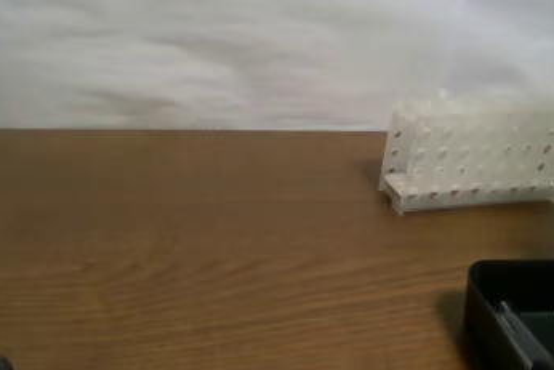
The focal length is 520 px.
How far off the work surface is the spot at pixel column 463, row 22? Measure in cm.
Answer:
About 13.4 cm.
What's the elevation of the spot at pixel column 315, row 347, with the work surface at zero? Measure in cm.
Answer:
About 0.0 cm.
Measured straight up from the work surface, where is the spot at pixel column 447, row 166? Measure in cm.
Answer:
About 4.5 cm.
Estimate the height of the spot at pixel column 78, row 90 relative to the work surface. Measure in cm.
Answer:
About 4.5 cm.
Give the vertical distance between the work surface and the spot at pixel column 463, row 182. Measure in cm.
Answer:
About 2.9 cm.
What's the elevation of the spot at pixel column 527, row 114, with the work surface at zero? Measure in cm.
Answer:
About 9.4 cm.
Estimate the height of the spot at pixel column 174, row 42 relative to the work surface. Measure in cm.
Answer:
About 10.2 cm.
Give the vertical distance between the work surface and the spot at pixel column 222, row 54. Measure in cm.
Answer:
About 8.9 cm.
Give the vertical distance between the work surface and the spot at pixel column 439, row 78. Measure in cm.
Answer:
About 6.7 cm.
